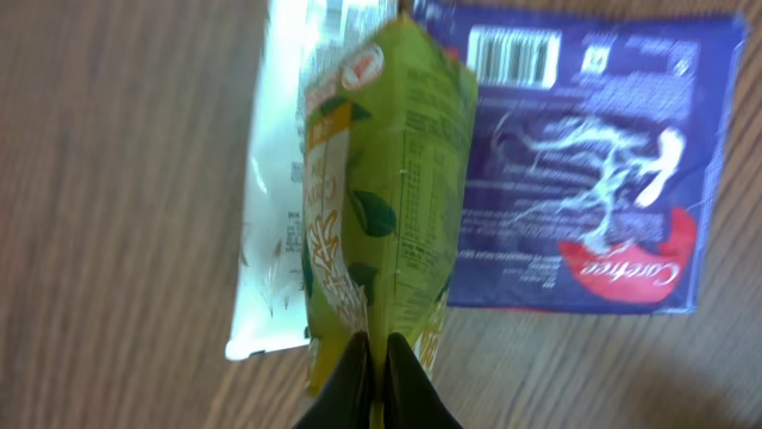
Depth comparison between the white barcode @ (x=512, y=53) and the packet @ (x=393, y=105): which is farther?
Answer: the white barcode
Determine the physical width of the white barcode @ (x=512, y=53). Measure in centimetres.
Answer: It's about 2.7 cm across.
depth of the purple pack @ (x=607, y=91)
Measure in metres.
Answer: The camera is 0.189 m from the purple pack @ (x=607, y=91).
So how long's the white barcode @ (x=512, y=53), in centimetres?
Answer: I'd say 4.4 cm.
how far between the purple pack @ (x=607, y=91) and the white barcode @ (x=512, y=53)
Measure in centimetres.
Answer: I get 5.2 cm.
